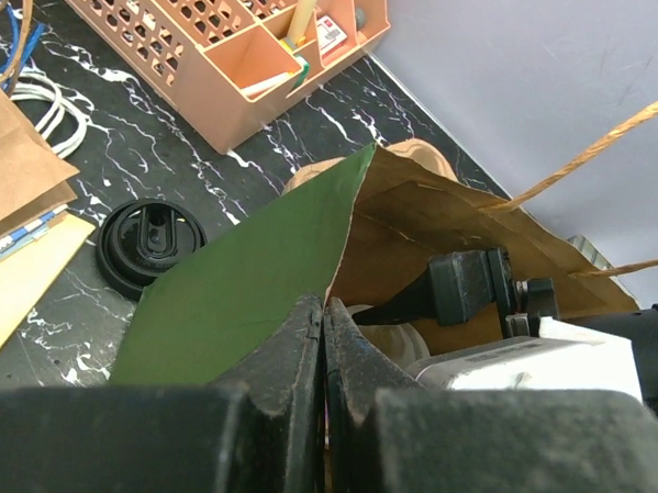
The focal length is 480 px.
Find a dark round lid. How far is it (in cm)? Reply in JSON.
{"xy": [151, 233], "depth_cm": 39.3}
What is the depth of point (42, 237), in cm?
37.0
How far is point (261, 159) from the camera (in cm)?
51.0
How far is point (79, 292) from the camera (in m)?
0.373
